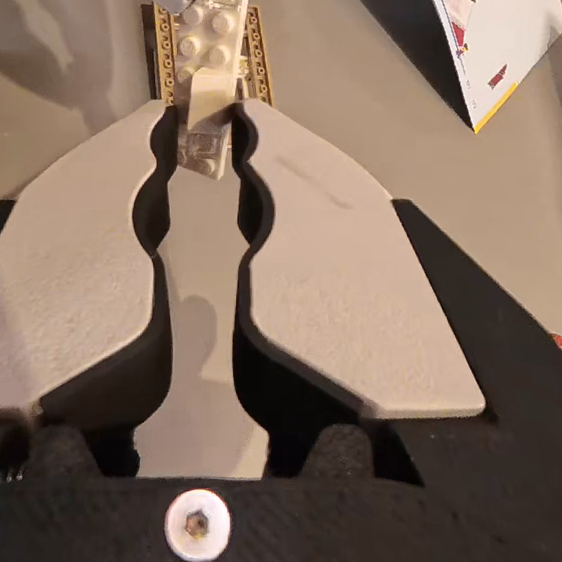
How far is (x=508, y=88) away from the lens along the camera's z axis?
0.971 ft

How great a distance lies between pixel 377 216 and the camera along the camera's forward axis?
3.71 inches

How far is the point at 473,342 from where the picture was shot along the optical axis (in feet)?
0.258

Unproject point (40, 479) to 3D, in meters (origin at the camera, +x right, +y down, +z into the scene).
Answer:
(-0.025, 0.019, 0.061)

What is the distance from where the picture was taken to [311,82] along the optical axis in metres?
0.239

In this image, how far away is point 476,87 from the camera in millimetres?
272

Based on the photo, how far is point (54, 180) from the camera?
0.094 m

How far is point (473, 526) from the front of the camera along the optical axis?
0.196 feet

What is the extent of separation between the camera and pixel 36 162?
178 mm

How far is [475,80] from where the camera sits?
270 millimetres
